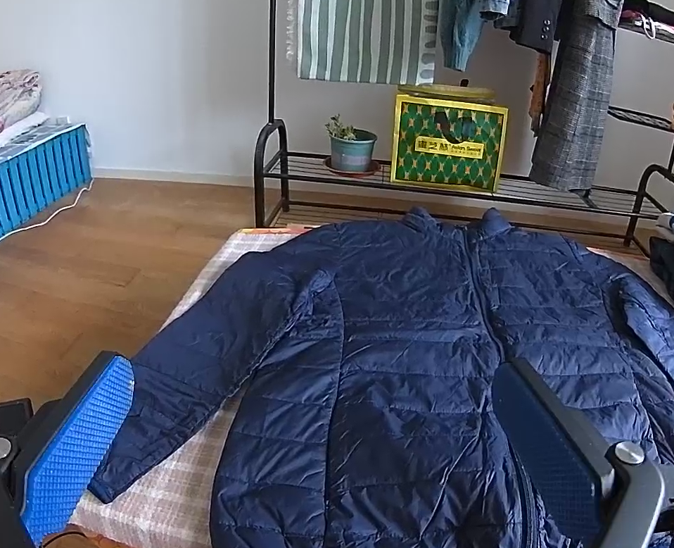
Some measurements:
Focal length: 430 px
- Let me know the depth of the surface at (20, 135). (Unit: inches) Digits only.
= 64.3
- Let me know the depth of the surface at (598, 257). (Unit: inches) Digits only.
= 30.0
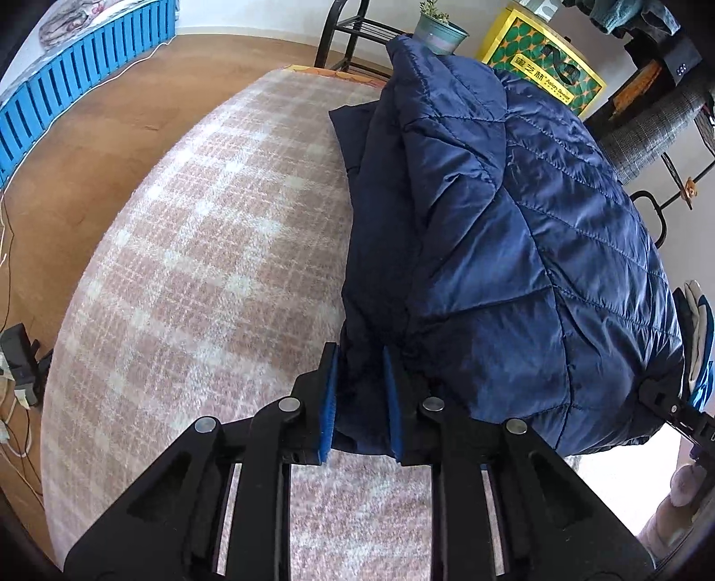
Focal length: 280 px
- Let me know the depth of the surface at (444, 191). (Unit: inches) Digits only.
= 4.9
- Let me know the depth of the surface at (365, 478). (Unit: inches) Digits only.
= 4.3
